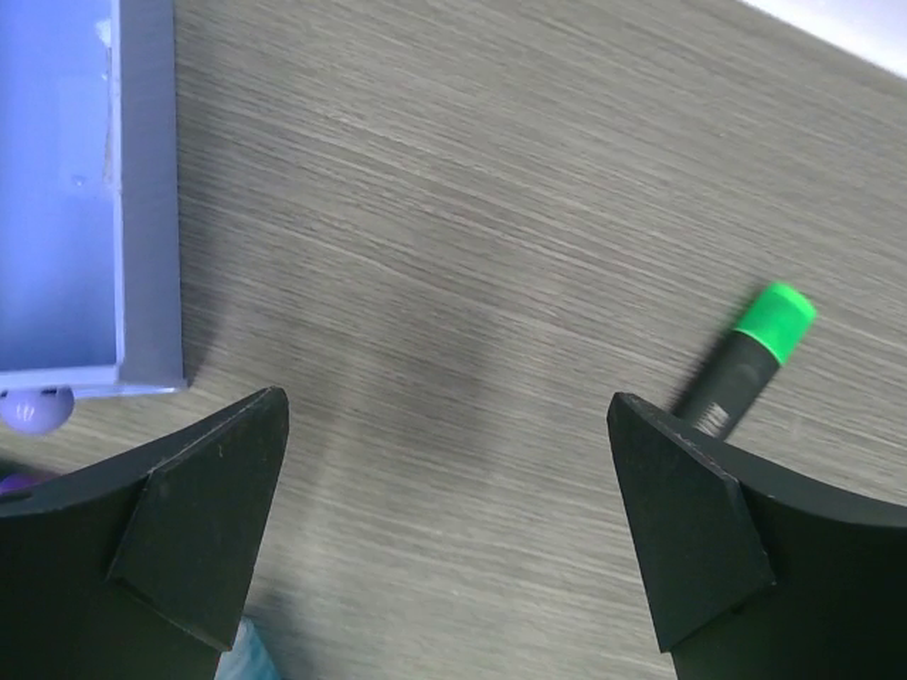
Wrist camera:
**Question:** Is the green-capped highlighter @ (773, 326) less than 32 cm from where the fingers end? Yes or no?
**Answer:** yes

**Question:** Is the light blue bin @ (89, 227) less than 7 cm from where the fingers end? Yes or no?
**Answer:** no

